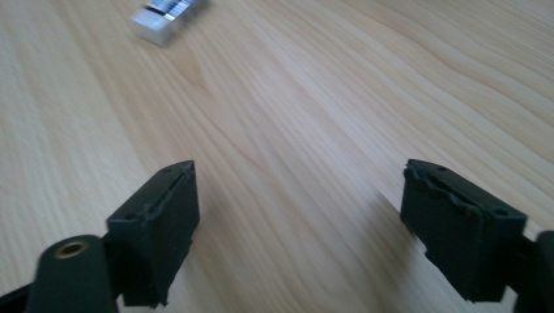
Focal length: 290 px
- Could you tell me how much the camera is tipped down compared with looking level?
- 62 deg
